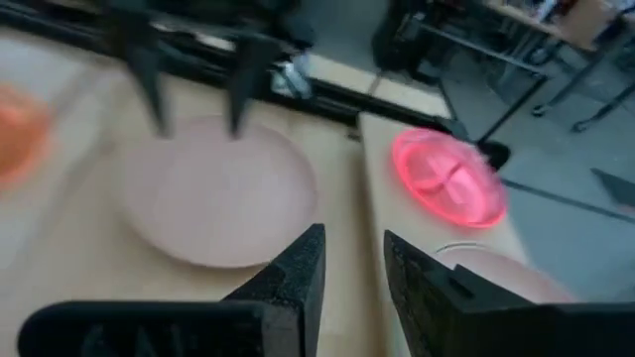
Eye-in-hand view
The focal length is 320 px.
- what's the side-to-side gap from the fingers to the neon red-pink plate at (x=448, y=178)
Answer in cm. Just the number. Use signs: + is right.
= 15.0
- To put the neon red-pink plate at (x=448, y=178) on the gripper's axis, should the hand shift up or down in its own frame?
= down
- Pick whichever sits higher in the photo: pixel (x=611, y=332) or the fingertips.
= the fingertips
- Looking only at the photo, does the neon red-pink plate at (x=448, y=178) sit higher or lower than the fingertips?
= higher
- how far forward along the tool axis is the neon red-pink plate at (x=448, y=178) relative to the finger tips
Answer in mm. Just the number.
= 278
